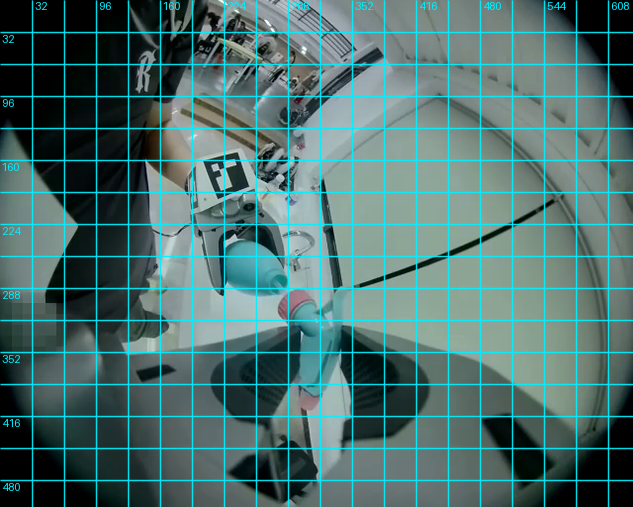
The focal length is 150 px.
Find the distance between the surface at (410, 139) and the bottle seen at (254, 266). 2009 mm
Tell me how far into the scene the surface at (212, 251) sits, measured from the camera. 183 mm
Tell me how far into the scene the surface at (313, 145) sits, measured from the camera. 2428 mm
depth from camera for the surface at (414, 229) 1122 mm
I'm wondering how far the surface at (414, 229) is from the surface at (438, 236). 212 mm
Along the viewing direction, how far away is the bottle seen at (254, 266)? 174 mm
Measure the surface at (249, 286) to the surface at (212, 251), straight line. 78 mm
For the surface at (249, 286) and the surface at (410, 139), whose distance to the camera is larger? the surface at (410, 139)
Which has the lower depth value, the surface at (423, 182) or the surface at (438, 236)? the surface at (438, 236)
